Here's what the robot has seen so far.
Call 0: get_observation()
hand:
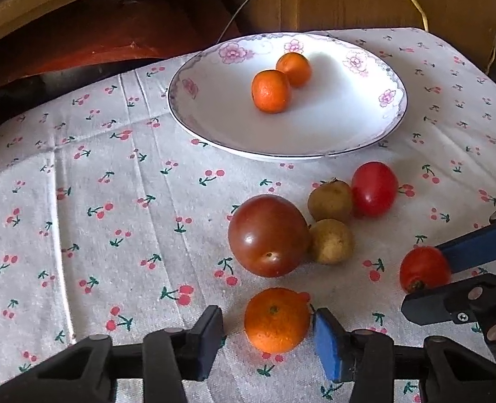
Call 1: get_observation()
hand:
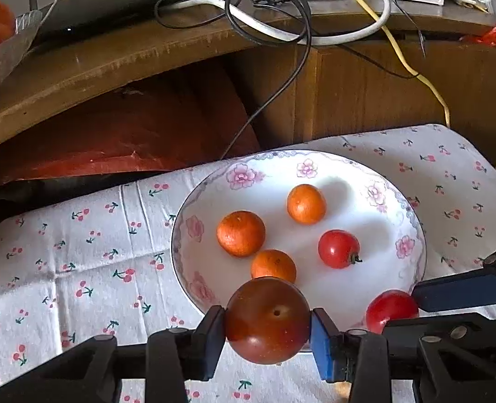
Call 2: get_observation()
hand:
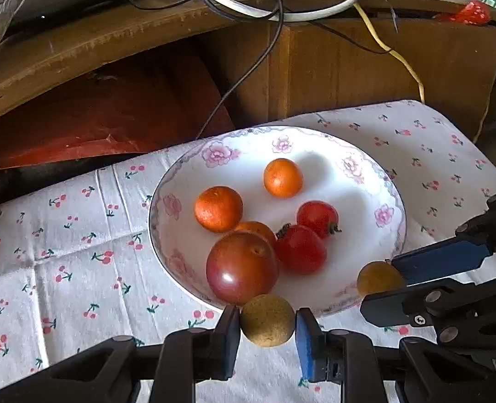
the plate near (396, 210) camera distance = 232 millimeters.
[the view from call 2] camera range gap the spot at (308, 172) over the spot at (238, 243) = 103 millimeters.
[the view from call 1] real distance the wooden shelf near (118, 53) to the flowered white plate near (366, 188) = 225 millimeters.
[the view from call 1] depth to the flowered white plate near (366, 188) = 279 millimeters.
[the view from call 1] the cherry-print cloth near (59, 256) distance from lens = 267 millimeters.
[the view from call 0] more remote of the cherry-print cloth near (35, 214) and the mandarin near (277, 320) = The cherry-print cloth.
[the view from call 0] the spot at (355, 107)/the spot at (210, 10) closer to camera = The spot at (355, 107).
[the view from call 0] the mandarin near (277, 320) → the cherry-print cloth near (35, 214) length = 192 millimeters.
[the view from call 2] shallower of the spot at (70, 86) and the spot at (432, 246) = The spot at (432, 246).
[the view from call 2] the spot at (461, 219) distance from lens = 262 millimeters.
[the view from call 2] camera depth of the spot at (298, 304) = 208 millimeters.
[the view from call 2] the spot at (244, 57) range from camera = 394 millimeters.
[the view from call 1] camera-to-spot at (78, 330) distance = 218 millimeters.
